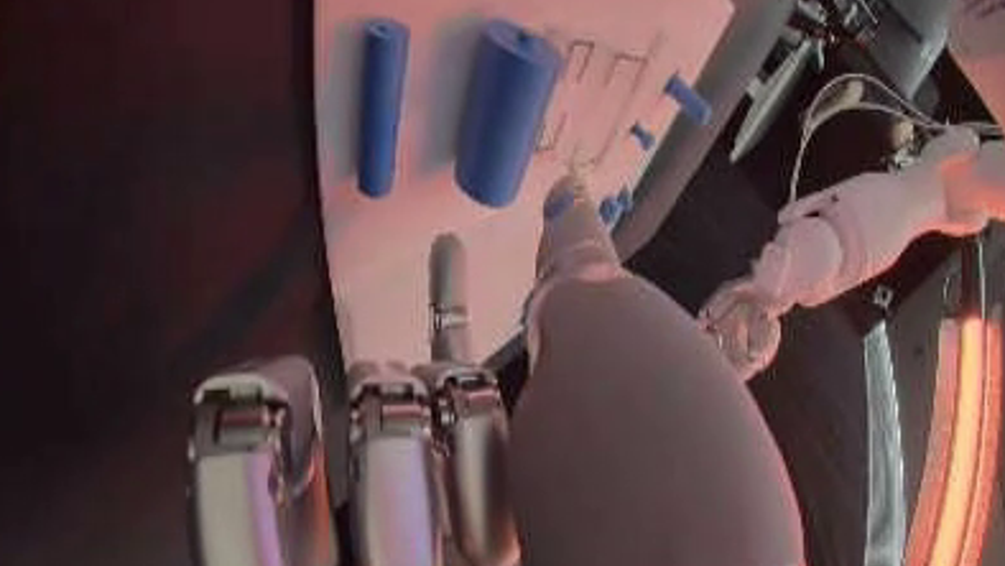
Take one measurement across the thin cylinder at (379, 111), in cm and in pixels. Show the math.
Physical size ≈ 4.8 cm
Edge pixels: (372, 197), (387, 22)
Apparent size = √((387 - 372)² + (197 - 22)²) = 176 px
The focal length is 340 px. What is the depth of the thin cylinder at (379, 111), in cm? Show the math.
Depth = focal length · physical size / apparent size = 340 · 4.8 / 176 = 9.3 cm
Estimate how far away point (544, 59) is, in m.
0.11
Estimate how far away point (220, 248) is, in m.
0.10
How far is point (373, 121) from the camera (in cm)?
9.4
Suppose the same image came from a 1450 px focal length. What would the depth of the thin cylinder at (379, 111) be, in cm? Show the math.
Depth = focal length · physical size / apparent size = 1450 · 4.8 / 176 = 39.5 cm
